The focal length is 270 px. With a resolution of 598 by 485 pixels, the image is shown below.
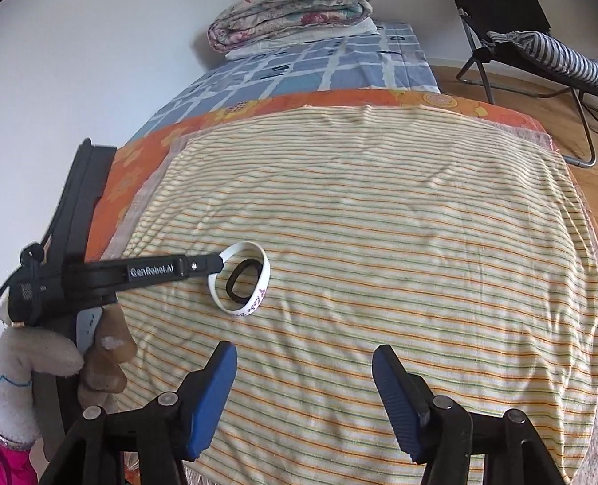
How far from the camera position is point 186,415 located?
0.213 feet

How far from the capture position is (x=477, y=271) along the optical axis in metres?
0.190

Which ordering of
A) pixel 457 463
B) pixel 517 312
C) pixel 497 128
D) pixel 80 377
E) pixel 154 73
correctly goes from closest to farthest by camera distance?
pixel 457 463
pixel 80 377
pixel 517 312
pixel 497 128
pixel 154 73

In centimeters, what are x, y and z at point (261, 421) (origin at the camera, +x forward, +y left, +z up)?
(16.4, 2.7, -12.8)

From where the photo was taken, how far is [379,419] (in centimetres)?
14.6

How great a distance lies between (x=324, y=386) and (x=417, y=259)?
125 mm

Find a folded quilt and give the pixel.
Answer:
(289,6)

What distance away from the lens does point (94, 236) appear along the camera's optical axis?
1.375 feet

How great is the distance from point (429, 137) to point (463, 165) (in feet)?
0.213

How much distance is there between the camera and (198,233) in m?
0.295

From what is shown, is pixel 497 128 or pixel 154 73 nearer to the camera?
pixel 497 128

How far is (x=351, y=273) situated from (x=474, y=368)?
123 mm

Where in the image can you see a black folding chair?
[500,4]

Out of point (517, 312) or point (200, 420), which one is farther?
point (517, 312)

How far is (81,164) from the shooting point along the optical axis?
12.3cm

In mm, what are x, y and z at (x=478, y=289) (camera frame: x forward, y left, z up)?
(181, -143, -33)

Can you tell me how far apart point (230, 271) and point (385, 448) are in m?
0.199

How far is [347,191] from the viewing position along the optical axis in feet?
0.893

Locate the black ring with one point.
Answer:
[232,284]

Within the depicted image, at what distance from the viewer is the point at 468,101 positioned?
380 millimetres

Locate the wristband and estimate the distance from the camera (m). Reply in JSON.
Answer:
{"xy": [253, 303], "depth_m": 0.217}
